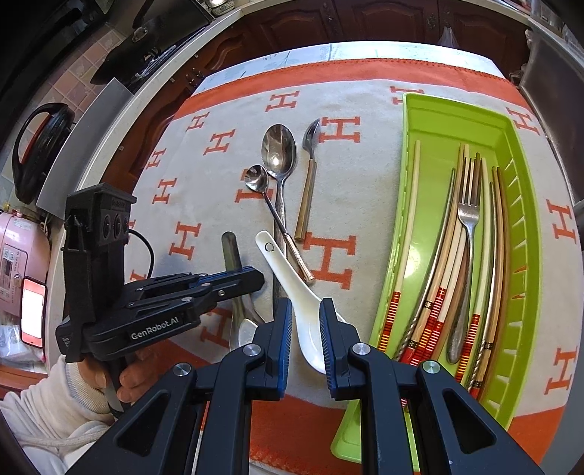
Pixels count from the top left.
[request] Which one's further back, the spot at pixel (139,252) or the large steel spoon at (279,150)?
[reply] It would be the spot at pixel (139,252).
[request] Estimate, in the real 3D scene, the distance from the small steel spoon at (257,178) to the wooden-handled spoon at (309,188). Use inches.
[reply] I get 2.4 in.
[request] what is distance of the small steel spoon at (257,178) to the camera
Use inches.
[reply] Looks like 9.3 in.
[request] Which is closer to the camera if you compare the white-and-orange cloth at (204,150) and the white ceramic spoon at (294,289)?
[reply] It looks like the white ceramic spoon is nearer.
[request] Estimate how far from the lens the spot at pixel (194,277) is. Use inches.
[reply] It's about 7.4 in away.
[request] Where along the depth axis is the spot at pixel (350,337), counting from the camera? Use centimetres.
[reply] The camera is 8.6 cm from the spot at pixel (350,337).
